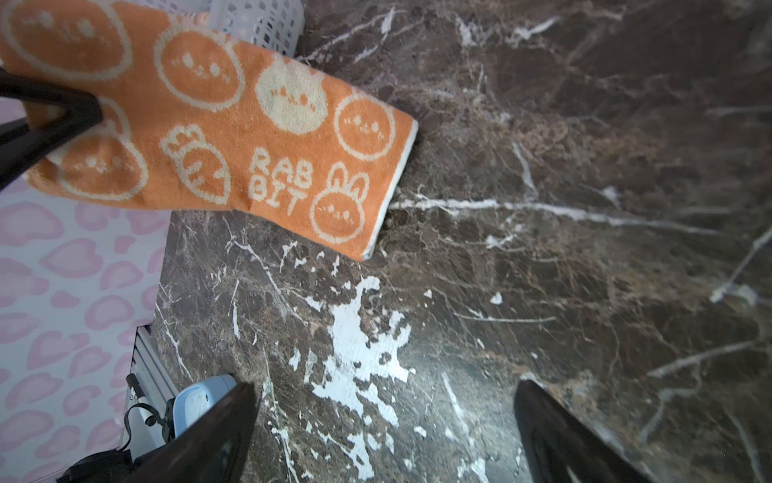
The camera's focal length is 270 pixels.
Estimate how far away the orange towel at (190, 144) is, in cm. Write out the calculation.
Physical span ≈ 12.2 cm
Opposite edges: (177, 208), (215, 32)
Span in the image = √((215 − 177)² + (208 − 32)²) = 180 px
Distance = focal length × physical span ÷ span in the image = 270 × 12.2 ÷ 180 = 18.3 cm
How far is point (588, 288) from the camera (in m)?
0.16
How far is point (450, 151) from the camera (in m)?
0.22
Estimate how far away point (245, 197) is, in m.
0.23
